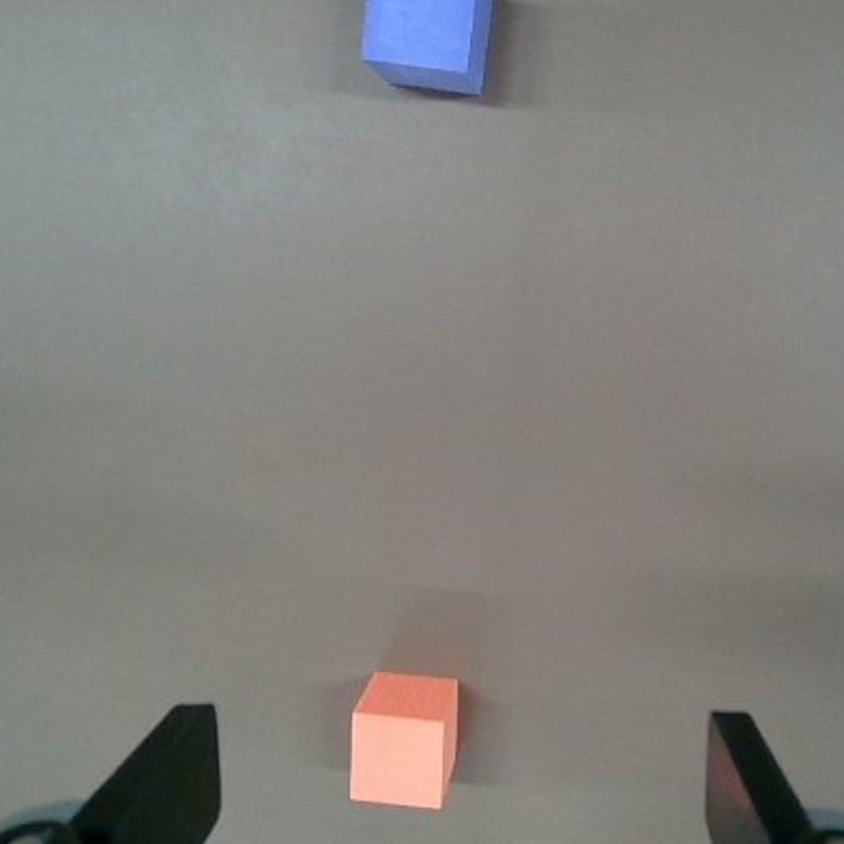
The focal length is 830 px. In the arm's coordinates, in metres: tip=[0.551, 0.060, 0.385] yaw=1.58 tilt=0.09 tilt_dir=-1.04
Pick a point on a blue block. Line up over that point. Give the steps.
Blue block: pixel (426, 28)
Going straight down, the gripper lands at: (550, 419)
Offset right in the image ≈ -0.063 m
Offset up in the image ≈ 0.225 m
Image right, in the arm's axes = (cos(yaw), sin(yaw)) = (cos(1.58), sin(1.58)) = (-0.009, 1.000)
Image up, in the arm's axes = (-sin(yaw), cos(yaw)) = (-1.000, -0.009)
Move = offset right * image right + offset up * image up = -0.063 * (-0.009, 1.000) + 0.225 * (-1.000, -0.009) = (-0.224, -0.065) m
Target = tip + move = (0.551, 0.060) + (-0.224, -0.065) = (0.327, -0.005) m
Distance to move = sqrt((-0.224)^2 + (-0.065)^2) = 0.233 m
Lined up to begin with (within 0.02 m)? 0.233 >= 0.02, so no
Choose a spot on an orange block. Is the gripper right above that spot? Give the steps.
Orange block: pixel (406, 711)
Going straight down, the gripper lands at: (550, 419)
Offset right in the image ≈ -0.094 m
Offset up in the image ≈ -0.187 m
Image right, in the arm's axes = (cos(yaw), sin(yaw)) = (cos(1.58), sin(1.58)) = (-0.009, 1.000)
Image up, in the arm's axes = (-sin(yaw), cos(yaw)) = (-1.000, -0.009)
Move = offset right * image right + offset up * image up = -0.094 * (-0.009, 1.000) + (-0.187) * (-1.000, -0.009) = (0.188, -0.092) m
Target = tip + move = (0.551, 0.060) + (0.188, -0.092) = (0.739, -0.032) m
Distance to move = sqrt(0.188^2 + (-0.092)^2) = 0.209 m
Lined up (within 0.02 m)? 0.209 >= 0.02, so no
